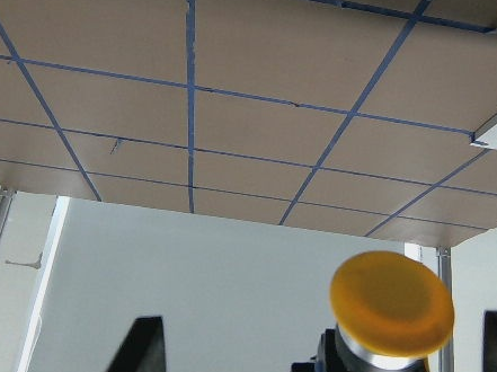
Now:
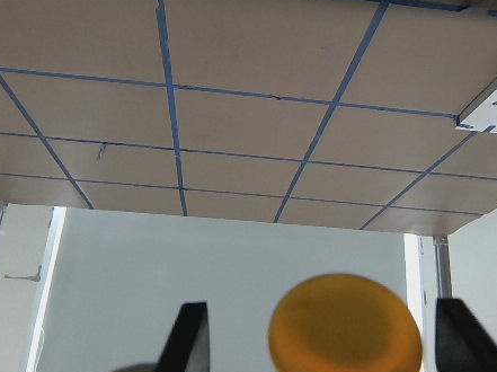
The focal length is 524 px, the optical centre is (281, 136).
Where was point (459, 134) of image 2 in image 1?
[473, 150]
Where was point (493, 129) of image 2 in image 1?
out of view
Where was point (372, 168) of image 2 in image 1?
[382, 178]
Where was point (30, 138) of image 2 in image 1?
[47, 129]
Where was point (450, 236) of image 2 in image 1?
[453, 248]
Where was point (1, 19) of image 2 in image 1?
[32, 13]
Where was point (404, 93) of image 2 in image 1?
[422, 107]
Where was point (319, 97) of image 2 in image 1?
[338, 106]
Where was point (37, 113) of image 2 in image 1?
[57, 105]
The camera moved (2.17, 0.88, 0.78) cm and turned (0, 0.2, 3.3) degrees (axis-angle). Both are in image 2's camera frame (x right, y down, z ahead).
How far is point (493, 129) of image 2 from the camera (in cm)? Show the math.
Same point in image 1: out of view, so can't triangulate
Depth ≈ 80.7 cm
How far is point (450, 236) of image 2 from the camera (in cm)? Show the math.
Same point in image 1: (453, 248)
Lens distortion: small
With the camera's turn undone = (453, 248) rotated by (0, -0.2, -3.3) degrees = (457, 238)
Disparity in x = 457 - 450 = 7 px, too small to triangulate
Depth ≈ 146.9 cm
